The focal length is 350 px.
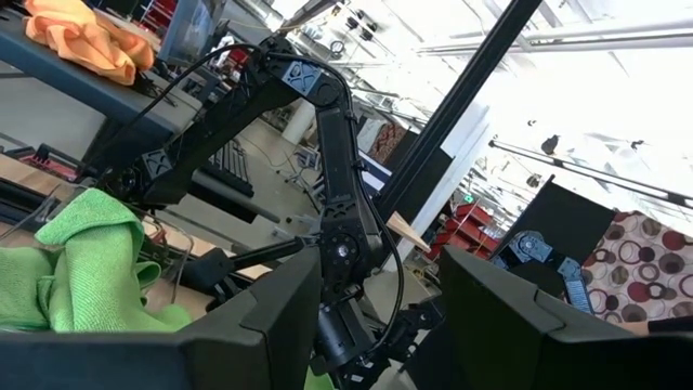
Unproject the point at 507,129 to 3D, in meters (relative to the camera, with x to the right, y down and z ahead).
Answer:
(2.067, -0.905, 4.586)

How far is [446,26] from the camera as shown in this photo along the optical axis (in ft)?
13.97

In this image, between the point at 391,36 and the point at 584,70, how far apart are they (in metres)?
2.55

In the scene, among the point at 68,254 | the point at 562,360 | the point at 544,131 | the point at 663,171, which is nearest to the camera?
the point at 562,360

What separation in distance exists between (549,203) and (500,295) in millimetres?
2637

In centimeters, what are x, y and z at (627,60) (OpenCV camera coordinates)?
(237.4, -118.2, 296.7)

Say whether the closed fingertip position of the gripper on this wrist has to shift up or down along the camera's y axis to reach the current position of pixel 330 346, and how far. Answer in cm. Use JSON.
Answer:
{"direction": "down", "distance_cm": 14.1}

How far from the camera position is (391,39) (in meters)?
4.97

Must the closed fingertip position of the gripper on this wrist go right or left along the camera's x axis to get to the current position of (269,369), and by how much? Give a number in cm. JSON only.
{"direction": "left", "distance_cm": 2.4}

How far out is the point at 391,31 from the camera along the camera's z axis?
494.7 centimetres

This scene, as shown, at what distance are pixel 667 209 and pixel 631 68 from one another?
1.30 m

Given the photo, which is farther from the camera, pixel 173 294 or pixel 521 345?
pixel 173 294

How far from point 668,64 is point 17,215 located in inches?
151.27

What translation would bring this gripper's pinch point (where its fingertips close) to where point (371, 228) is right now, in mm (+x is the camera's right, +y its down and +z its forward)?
(15, 14, 283)

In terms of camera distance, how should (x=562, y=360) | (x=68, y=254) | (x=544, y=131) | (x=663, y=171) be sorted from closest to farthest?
(x=562, y=360) < (x=68, y=254) < (x=663, y=171) < (x=544, y=131)

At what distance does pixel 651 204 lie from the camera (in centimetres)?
325.1

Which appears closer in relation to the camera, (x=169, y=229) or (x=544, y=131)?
(x=169, y=229)

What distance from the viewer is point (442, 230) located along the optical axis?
200.28 inches

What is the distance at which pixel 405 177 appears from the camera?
62.8cm

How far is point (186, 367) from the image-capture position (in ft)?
0.12

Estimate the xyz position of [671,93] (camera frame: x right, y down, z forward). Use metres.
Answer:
(2.641, -0.858, 2.850)

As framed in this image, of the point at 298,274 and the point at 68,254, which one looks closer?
the point at 298,274

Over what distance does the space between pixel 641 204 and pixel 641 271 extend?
195.8 cm

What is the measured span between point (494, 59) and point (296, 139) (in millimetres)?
4817

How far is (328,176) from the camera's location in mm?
400

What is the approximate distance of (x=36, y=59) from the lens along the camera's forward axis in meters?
0.70

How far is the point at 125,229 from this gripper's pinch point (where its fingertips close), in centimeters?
38.3
